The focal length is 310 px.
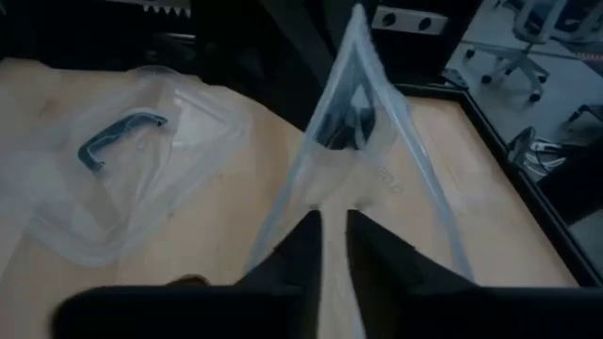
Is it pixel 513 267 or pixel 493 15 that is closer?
pixel 513 267

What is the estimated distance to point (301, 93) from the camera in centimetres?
8.7

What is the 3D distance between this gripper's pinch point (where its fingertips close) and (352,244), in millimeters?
20

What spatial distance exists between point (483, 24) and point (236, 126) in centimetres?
363.7

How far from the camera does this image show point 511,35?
308.5 cm

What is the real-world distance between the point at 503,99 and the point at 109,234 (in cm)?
264.4

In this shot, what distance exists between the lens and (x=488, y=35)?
295.7 cm

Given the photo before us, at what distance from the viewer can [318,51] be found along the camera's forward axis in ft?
0.273

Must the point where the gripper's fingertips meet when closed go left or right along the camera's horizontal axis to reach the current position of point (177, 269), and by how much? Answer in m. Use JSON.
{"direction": "left", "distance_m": 0.129}

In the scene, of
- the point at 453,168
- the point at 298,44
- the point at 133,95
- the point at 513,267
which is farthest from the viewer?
the point at 453,168

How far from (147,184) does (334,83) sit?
0.313 metres

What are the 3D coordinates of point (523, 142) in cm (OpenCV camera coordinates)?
(34.8, -4.4, 48.0)

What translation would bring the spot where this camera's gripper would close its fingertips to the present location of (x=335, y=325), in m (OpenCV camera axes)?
(0.019, 0.125, 0.172)

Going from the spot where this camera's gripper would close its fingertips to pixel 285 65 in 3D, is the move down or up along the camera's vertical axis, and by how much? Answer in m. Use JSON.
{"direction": "up", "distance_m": 0.049}

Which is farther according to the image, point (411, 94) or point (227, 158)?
point (411, 94)

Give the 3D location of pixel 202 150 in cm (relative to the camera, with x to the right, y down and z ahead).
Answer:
(-12.6, -2.5, 37.5)

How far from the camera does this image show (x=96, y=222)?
29.3cm

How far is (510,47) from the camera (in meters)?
2.823

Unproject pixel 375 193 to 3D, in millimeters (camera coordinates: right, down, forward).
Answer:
(91, 30, 392)

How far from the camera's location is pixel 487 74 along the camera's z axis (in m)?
2.439

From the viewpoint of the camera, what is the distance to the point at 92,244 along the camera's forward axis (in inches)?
11.05

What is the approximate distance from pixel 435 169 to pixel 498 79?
99.25 inches

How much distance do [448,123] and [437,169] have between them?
0.405ft

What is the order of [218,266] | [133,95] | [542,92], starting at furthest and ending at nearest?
[542,92]
[133,95]
[218,266]

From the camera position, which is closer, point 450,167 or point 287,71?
point 287,71

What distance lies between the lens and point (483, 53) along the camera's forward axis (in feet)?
8.849

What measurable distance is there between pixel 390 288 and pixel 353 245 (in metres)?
0.026
